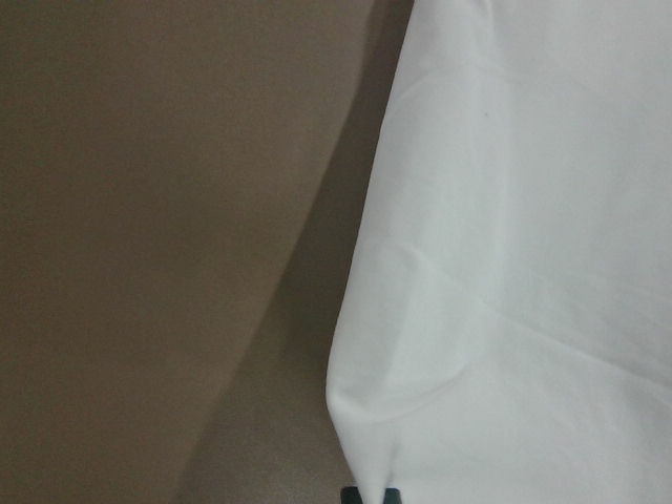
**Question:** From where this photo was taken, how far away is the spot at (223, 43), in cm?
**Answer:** 20.0 cm

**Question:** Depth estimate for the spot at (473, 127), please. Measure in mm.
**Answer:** 223 mm

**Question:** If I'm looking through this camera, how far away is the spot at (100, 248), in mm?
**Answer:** 191 mm

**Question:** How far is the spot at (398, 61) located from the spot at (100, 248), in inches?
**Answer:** 5.8 in

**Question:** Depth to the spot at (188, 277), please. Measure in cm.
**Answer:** 19.9 cm

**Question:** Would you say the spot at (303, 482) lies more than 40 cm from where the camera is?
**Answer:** No

